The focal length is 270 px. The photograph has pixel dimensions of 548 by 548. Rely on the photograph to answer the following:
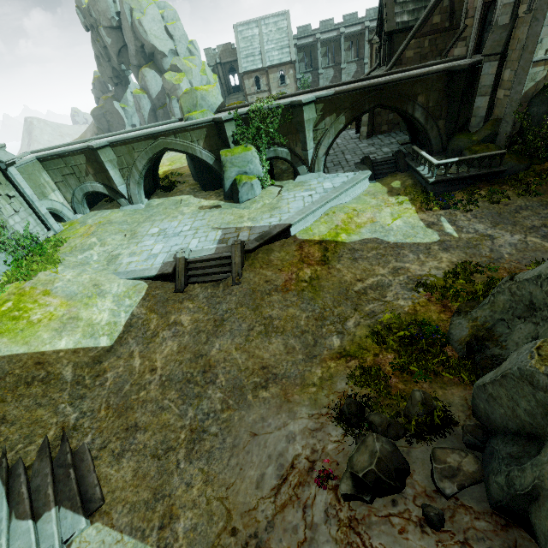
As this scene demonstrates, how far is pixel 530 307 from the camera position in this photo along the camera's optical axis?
275 inches

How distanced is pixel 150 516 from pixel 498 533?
24.0 feet

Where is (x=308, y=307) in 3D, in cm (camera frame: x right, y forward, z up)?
(149, 1175, -145)

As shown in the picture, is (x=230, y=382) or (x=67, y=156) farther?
(x=67, y=156)

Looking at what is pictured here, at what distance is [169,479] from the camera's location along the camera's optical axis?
24.6ft

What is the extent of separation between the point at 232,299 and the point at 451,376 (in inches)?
336

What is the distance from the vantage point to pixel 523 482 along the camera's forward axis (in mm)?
3740

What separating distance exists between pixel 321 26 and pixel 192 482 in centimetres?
6061

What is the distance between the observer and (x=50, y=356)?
34.9ft

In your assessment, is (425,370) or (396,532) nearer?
(396,532)

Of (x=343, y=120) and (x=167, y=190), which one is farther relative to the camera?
(x=167, y=190)

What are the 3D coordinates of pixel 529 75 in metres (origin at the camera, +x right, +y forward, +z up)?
(13.16, 14.11, 10.21)

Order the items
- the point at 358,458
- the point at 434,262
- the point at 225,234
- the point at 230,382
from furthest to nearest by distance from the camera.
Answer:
the point at 225,234, the point at 434,262, the point at 230,382, the point at 358,458

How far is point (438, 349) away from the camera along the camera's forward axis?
26.1 ft

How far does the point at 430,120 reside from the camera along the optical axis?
1753 cm

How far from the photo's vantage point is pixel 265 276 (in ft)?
43.2

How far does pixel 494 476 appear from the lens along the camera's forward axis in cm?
433

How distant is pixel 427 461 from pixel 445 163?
618 inches

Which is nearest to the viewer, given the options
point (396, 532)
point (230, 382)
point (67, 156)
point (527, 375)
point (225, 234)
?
point (527, 375)

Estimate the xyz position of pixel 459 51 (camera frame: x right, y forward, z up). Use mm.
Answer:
(12421, 18359, 14888)

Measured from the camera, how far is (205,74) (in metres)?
44.4

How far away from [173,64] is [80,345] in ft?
153

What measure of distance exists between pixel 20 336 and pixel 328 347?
1215 cm
